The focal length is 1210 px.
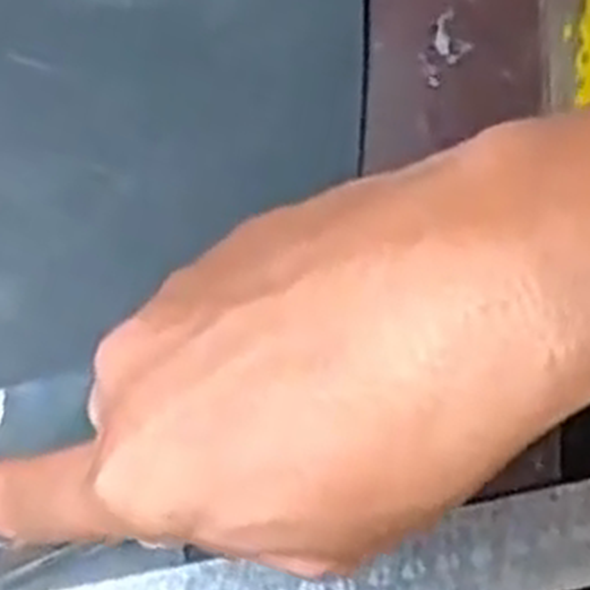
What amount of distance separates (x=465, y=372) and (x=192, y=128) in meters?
0.184

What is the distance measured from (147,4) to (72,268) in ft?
0.303

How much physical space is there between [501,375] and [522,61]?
7.52 inches

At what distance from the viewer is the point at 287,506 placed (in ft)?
0.811

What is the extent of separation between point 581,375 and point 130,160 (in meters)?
0.200

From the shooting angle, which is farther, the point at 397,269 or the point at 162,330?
the point at 162,330

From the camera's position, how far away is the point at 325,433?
0.781 ft

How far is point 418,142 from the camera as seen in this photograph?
38.6 centimetres

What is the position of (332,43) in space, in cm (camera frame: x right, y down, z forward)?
(1.2, -8.3, 39.2)

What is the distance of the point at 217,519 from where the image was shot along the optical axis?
0.254 m

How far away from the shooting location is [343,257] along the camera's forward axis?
243 mm

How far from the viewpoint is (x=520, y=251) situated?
8.92 inches

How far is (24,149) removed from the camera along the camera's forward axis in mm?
390

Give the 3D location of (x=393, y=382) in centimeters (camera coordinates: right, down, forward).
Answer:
(1.9, 1.7, 23.2)

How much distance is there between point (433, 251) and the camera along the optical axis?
23.2 cm

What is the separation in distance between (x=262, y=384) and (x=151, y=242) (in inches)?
5.61

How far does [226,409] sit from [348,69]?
17.4 centimetres

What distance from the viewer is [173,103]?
1.280 ft

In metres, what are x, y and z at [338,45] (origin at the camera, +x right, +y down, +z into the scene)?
(0.014, -0.082, 0.392)

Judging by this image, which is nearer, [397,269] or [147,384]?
[397,269]
